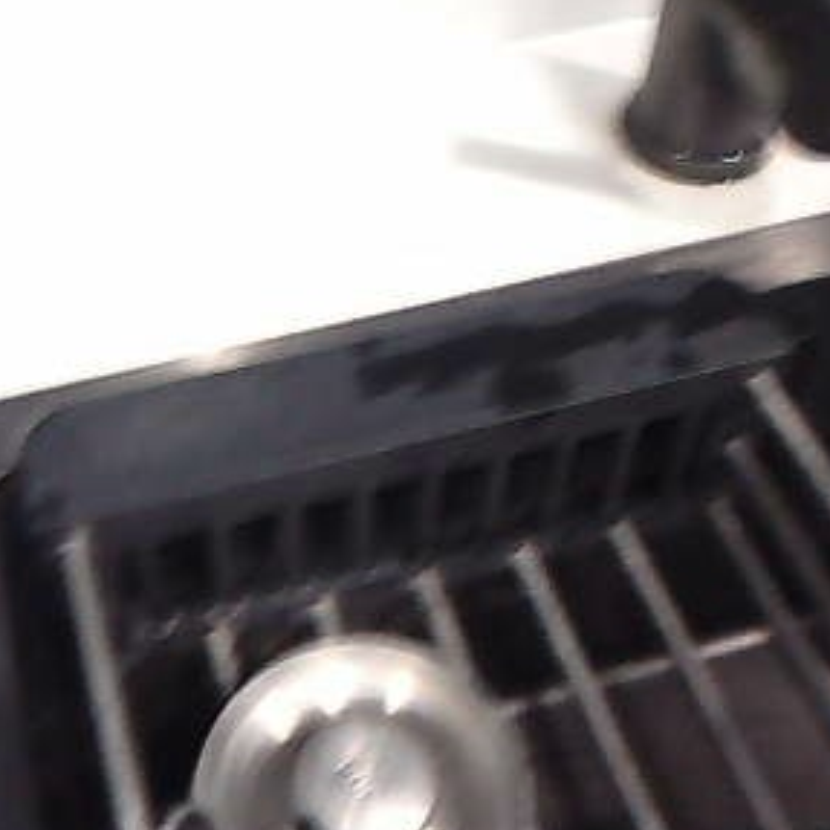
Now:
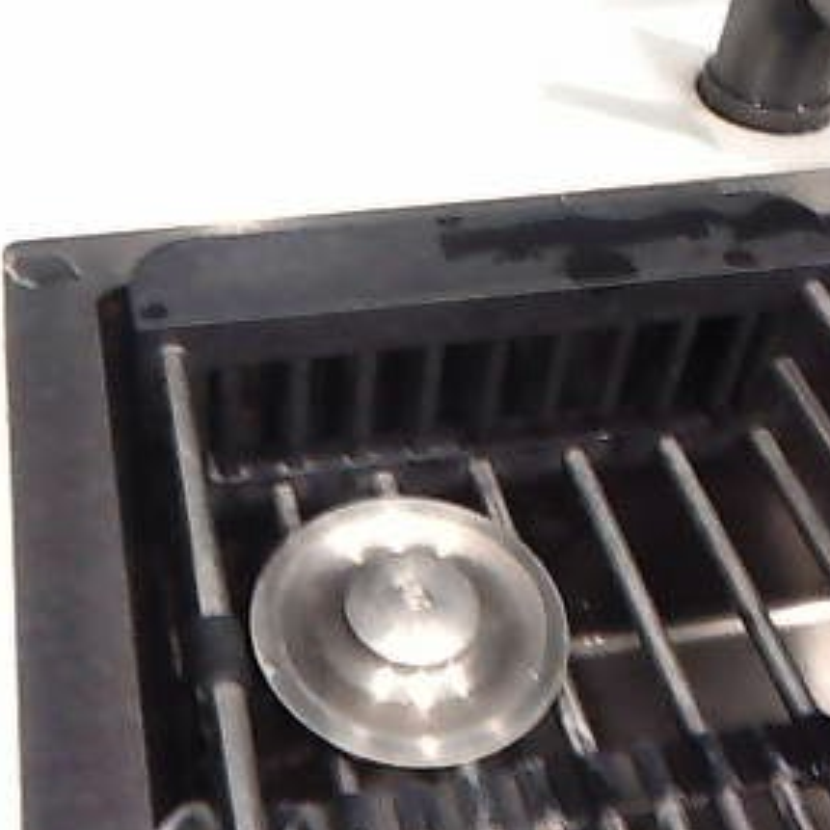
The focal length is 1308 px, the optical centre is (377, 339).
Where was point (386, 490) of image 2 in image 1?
[325, 624]
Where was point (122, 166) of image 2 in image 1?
[0, 303]
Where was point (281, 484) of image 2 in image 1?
[213, 630]
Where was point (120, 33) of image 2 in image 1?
out of view
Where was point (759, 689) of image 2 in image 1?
[731, 814]
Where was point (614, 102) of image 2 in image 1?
[533, 157]
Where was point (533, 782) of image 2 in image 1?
out of view
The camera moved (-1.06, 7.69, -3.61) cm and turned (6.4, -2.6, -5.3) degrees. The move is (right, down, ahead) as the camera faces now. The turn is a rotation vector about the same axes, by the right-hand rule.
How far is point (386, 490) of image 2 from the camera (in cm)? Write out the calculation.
Match in image 1: (325, 624)
Lens distortion: small
Without the rotation = (325, 624) rotated by (-6.4, 2.6, 5.3) degrees = (350, 777)
Shift in y = 777 − 490 = 287 px
Pixels from centre = 777 − 339 = 438 px
Depth = (focal length × move down − pixels from centre × move ahead) ÷ shift = (1308 × 7.69 − 438 × (-3.61)) ÷ 287 = (10058.52 − (-1581.18)) ÷ 287 = 11639.7 ÷ 287 = 40.6 cm
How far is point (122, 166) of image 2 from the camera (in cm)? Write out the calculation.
Match in image 1: (0, 303)
Lens distortion: small
Without the rotation = (0, 303) rotated by (-6.4, 2.6, 5.3) degrees = (61, 417)
Shift in y = 417 − 166 = 251 px
Pixels from centre = 417 − 339 = 78 px
Depth = (focal length × move down − pixels from centre × move ahead) ÷ shift = (1308 × 7.69 − 78 × (-3.61)) ÷ 251 = (10058.52 − (-281.58)) ÷ 251 = 10340.1 ÷ 251 = 41.2 cm
